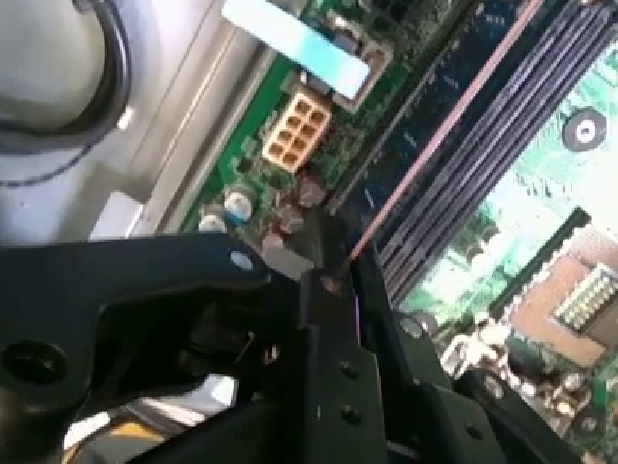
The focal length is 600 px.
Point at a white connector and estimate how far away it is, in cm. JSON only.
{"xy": [294, 134], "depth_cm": 15.0}
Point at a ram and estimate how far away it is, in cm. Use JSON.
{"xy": [466, 95], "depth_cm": 13.3}
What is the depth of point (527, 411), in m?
0.113
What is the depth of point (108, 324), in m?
0.084
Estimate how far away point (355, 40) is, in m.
0.142
